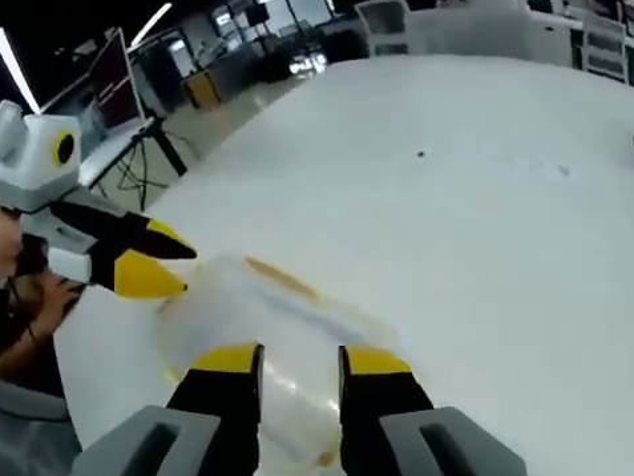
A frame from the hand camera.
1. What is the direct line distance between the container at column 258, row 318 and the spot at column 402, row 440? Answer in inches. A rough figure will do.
About 9 in
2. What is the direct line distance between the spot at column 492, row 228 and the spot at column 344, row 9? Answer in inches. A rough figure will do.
About 191 in
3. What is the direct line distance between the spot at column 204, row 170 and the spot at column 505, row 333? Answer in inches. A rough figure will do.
About 23 in
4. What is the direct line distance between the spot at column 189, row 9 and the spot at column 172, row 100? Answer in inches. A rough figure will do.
About 73 in
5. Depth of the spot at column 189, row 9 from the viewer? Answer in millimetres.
About 3517 mm
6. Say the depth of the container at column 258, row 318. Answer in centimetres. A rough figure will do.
About 27 cm
